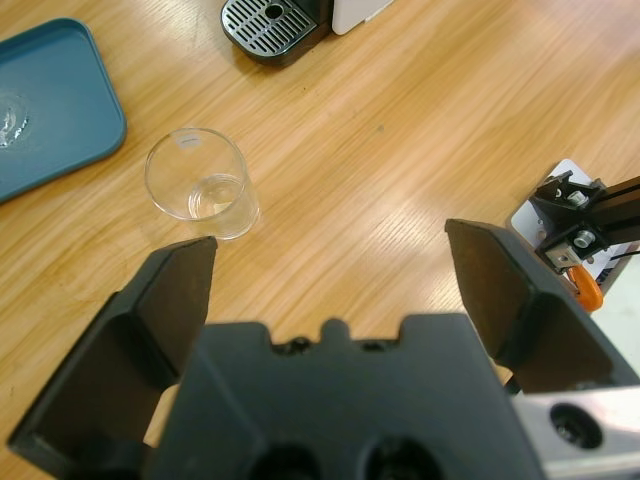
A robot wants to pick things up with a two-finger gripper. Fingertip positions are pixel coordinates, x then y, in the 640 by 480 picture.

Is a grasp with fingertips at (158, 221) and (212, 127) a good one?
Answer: Yes

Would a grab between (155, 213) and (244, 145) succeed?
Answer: Yes

